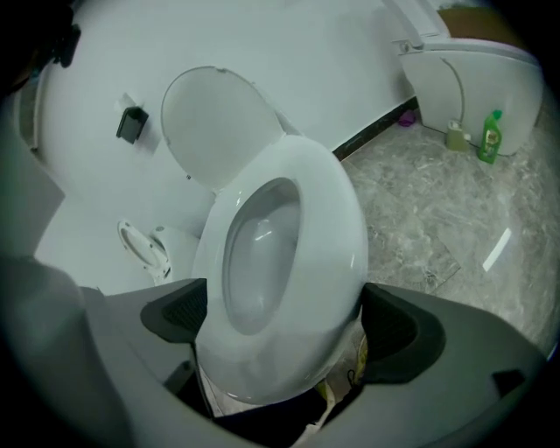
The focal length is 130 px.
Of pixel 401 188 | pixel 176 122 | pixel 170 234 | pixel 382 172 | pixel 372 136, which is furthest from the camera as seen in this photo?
pixel 372 136

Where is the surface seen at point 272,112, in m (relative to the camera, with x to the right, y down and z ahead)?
(-0.026, -0.297, 0.312)

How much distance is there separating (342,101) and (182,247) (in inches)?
46.06

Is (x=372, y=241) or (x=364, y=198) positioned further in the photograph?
(x=364, y=198)

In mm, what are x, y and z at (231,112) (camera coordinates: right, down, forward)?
(-148, -310, 312)

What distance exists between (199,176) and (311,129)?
0.610 m

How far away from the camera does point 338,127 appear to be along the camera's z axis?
634 mm

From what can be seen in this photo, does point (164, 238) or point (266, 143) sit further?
point (164, 238)

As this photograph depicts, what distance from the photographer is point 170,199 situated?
760 mm

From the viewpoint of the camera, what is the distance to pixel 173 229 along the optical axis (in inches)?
25.45

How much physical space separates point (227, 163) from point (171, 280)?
22.35 inches

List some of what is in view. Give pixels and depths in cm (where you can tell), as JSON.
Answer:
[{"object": "green bottle", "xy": [487, 138]}, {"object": "lid", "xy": [215, 122], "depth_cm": 32.5}, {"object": "seat", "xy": [337, 210]}]

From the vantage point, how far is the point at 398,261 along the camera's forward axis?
1.100ft

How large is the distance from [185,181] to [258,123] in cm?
65.4

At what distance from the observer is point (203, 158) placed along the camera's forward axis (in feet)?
1.249

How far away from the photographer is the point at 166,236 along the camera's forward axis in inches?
22.67

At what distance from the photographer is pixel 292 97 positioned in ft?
1.689

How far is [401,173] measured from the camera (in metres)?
0.458
